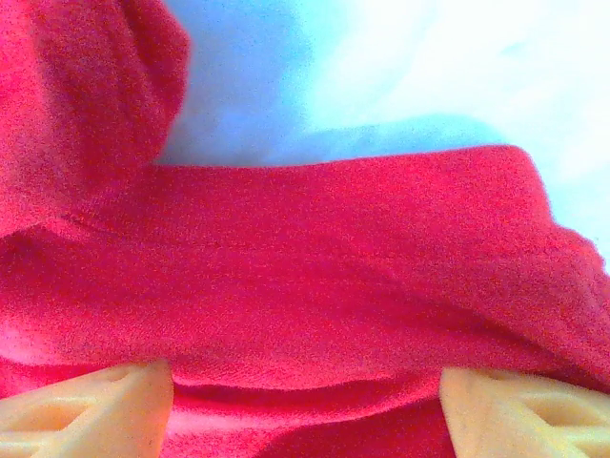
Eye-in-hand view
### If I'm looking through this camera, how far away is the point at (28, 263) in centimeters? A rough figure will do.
~9 cm

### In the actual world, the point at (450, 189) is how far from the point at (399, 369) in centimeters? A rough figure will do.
~4 cm

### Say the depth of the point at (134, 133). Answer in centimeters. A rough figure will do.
~9 cm

